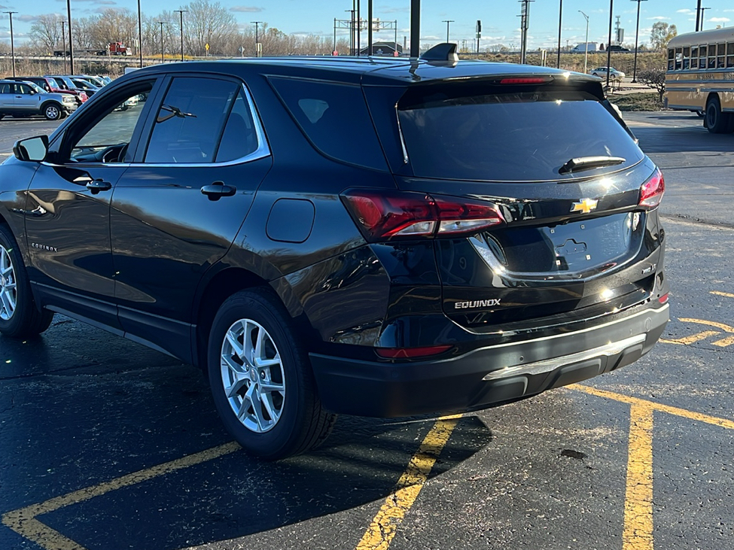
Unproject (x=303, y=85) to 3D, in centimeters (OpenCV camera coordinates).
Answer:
(-28, -82, 405)

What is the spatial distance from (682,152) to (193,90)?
18.4 meters

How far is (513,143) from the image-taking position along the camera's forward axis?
3.86m

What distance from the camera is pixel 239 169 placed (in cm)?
412

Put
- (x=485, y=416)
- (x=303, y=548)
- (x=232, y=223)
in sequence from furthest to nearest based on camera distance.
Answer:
(x=485, y=416), (x=232, y=223), (x=303, y=548)

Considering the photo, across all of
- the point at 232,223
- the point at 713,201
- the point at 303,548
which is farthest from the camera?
the point at 713,201

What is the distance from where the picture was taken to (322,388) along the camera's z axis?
378cm

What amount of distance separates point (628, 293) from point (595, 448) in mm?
757

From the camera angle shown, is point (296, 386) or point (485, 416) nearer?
point (296, 386)

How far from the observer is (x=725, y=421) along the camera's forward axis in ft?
15.5

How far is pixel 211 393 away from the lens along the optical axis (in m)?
4.66

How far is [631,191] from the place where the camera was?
13.6ft

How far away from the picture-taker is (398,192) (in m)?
3.52

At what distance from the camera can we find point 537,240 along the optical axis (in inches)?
147

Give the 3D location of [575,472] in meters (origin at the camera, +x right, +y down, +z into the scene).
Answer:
(0.90, 0.86, 4.11)

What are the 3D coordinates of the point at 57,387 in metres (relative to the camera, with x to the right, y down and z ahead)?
(-1.74, 0.63, 5.20)

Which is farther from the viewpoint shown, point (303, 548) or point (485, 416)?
point (485, 416)

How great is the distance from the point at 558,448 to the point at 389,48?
25305 mm

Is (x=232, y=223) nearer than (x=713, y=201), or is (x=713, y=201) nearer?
(x=232, y=223)

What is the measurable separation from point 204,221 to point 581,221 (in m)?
1.65

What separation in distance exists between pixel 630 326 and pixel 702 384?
56.0 inches

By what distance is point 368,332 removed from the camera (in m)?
3.59

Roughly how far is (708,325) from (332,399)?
3735 mm
